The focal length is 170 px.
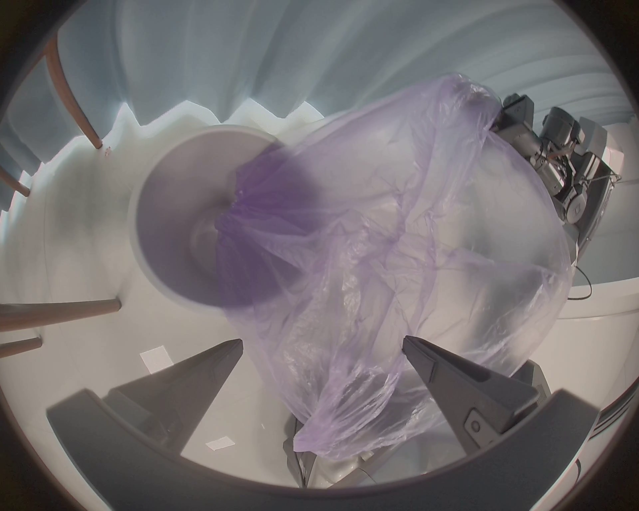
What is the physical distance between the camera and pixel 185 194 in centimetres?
21.2

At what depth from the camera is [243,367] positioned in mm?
359

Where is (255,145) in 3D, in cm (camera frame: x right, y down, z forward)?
(-9.1, -15.4, 20.4)

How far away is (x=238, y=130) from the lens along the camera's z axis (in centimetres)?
17.4

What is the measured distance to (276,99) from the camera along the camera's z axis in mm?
373

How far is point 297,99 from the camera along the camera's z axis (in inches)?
15.03

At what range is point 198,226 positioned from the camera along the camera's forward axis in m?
0.323

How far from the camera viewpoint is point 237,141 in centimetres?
18.9

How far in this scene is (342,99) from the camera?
1.426 feet

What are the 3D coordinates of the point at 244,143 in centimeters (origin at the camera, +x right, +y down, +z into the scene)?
(-10.3, -15.4, 19.7)

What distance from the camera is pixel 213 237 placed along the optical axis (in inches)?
14.14

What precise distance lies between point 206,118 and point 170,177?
37.8 centimetres

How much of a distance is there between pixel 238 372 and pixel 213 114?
68.3 centimetres

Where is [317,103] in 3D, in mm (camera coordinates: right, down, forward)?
(-12, -533, 479)
